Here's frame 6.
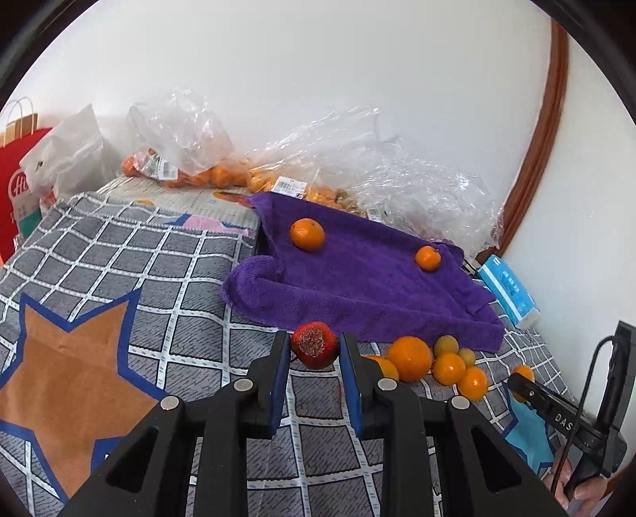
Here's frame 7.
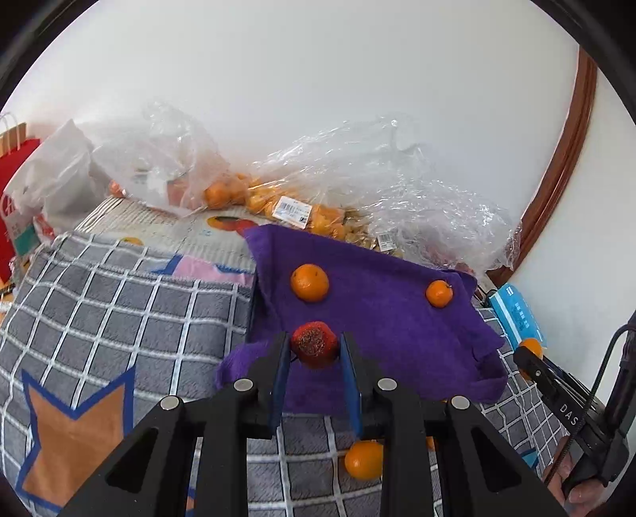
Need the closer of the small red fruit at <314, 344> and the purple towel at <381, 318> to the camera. small red fruit
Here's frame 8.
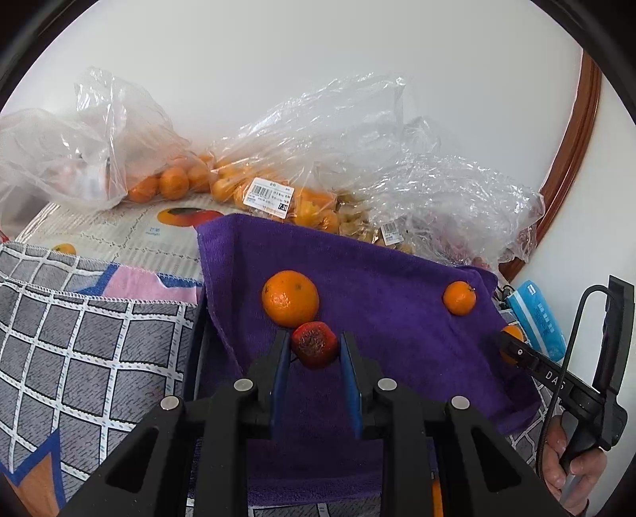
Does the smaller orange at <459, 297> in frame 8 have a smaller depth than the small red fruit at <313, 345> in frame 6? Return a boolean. False
